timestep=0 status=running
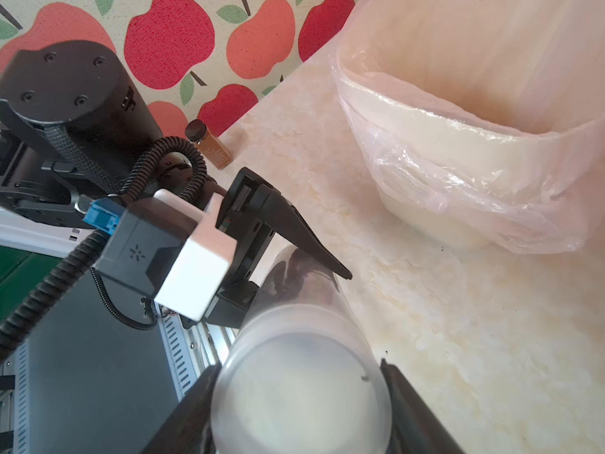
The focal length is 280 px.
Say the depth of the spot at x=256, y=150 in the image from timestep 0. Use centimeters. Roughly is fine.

62

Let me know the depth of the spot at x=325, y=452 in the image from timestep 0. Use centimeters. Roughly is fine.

8

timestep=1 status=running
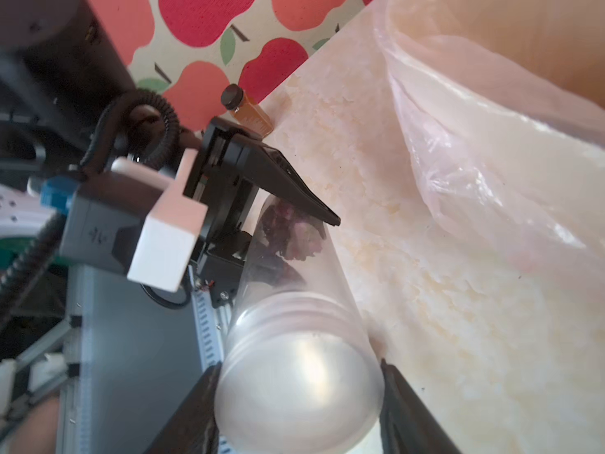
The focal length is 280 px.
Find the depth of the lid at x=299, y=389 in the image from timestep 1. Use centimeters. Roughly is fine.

9

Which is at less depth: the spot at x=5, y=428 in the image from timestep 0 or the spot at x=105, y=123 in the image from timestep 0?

spot at x=105, y=123 in the image from timestep 0

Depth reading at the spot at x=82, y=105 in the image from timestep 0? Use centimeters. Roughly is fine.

12

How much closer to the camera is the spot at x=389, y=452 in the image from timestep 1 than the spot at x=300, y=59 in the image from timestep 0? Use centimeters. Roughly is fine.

65

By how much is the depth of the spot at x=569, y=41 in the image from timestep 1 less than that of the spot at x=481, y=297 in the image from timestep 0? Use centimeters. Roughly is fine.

14

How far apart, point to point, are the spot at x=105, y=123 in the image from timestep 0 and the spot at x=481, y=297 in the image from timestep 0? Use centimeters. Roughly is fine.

44

